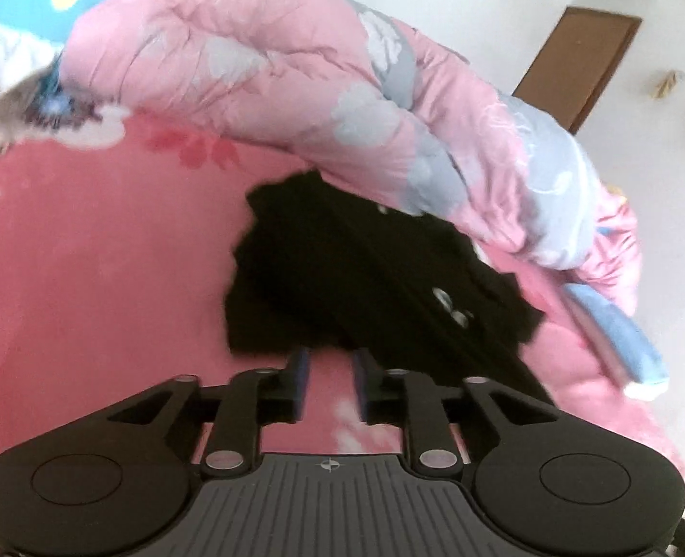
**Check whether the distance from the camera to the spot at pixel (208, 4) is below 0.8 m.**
yes

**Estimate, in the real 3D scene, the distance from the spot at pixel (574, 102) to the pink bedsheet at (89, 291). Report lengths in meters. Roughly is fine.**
~2.34 m

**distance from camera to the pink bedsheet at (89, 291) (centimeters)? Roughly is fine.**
~18 cm

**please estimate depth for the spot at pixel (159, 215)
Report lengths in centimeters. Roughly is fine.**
~27 cm

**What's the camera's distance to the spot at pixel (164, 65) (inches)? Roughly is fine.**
~13 in

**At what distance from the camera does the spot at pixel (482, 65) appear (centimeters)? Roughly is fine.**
~203 cm

